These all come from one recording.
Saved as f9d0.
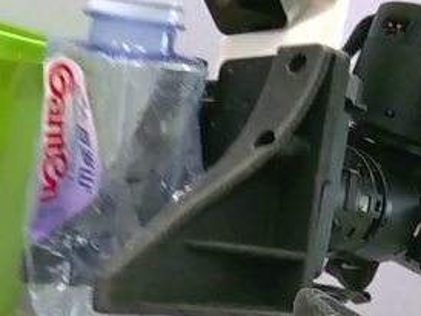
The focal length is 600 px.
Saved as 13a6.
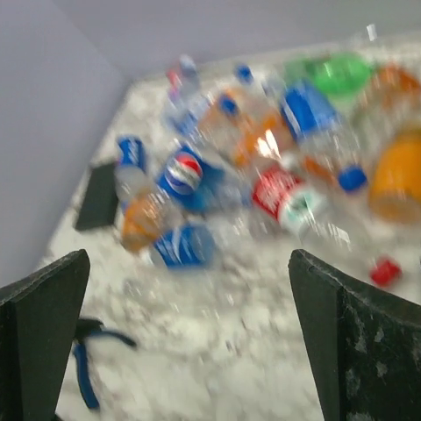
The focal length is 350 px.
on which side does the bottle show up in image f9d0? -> left
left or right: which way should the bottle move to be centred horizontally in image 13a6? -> left
